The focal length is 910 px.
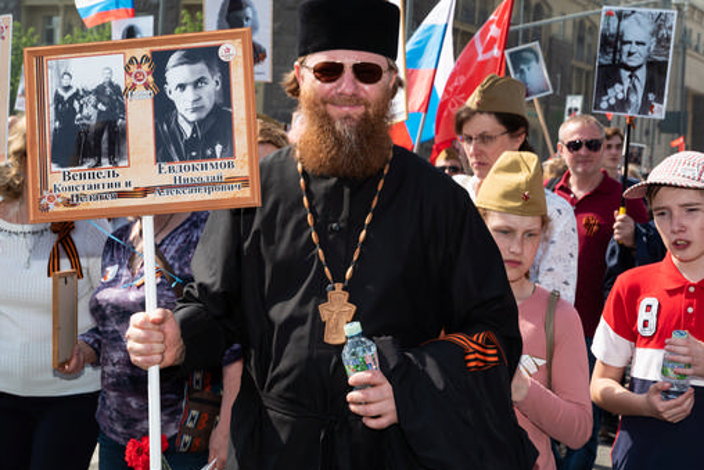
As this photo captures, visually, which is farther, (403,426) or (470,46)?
(470,46)

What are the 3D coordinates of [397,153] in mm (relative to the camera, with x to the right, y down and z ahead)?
(133, -242, 2701)

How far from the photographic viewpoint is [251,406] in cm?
253

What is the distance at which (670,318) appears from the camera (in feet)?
10.9

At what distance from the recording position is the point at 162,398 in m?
3.46

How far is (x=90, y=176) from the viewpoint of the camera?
242 cm

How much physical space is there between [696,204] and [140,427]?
222 cm

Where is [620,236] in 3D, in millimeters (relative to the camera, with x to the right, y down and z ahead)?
(1611, 8, 5509)

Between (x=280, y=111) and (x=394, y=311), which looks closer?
(x=394, y=311)

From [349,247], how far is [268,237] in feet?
0.78

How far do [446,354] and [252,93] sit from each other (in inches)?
34.7

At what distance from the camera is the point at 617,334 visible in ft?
11.3

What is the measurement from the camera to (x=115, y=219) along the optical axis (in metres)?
4.71

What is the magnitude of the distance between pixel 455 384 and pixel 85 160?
1.14m

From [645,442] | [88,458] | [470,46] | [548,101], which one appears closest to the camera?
[645,442]

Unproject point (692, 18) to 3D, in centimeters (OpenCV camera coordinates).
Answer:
(2743, -1744, 7380)

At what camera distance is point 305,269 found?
2506mm

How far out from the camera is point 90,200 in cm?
242

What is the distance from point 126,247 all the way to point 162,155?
1210 millimetres

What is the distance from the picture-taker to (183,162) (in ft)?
8.01

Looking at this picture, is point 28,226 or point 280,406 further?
point 28,226

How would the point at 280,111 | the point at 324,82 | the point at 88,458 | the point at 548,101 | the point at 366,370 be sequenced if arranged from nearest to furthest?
the point at 366,370
the point at 324,82
the point at 88,458
the point at 280,111
the point at 548,101

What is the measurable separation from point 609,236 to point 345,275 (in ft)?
12.2
